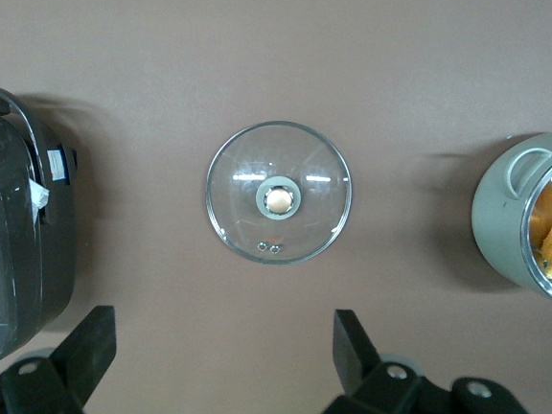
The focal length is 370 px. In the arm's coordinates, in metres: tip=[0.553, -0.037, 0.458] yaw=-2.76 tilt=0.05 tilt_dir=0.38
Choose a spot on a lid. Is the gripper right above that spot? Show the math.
Lid: at (278, 179)
Where the gripper would land: (255, 204)
Error right in the picture ≈ 0.037 m
Error up in the picture ≈ 0.039 m
Picture right, in the arm's axes = (cos(yaw), sin(yaw)) = (cos(-2.76), sin(-2.76)) = (-0.928, -0.372)
Picture up, in the arm's axes = (-sin(yaw), cos(yaw)) = (0.372, -0.928)
Move = error right × picture right + error up × picture up = 0.037 × (-0.928, -0.372) + 0.039 × (0.372, -0.928) = (-0.020, -0.050) m
Goal = tip + move = (0.553, -0.037) + (-0.020, -0.050) = (0.533, -0.087) m
Length of the move = √((-0.020)² + (-0.050)²) = 0.054 m
Lined up (within 0.02 m)? 0.054 ≥ 0.02, so no
